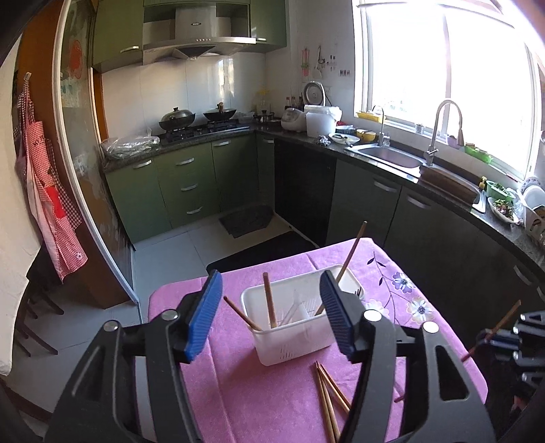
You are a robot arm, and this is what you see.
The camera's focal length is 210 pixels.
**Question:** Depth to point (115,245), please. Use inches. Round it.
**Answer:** Around 44 inches.

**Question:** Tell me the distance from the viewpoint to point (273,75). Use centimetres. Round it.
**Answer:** Close to 183 centimetres.

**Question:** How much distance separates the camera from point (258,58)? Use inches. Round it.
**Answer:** Roughly 70 inches.

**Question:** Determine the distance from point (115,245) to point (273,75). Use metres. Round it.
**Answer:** That's roughly 2.15 metres.

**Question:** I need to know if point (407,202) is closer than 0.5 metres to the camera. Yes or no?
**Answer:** No.

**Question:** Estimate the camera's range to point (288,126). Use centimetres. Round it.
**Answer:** That's 143 centimetres.

